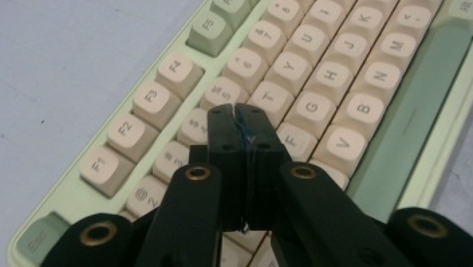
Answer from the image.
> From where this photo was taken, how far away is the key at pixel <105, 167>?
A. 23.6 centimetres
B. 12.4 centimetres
B
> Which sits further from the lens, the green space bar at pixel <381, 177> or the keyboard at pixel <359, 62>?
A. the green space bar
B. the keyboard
B
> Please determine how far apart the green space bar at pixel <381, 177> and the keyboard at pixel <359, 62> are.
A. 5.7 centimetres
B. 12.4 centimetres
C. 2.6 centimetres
A
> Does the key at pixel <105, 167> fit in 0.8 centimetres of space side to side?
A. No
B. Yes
A
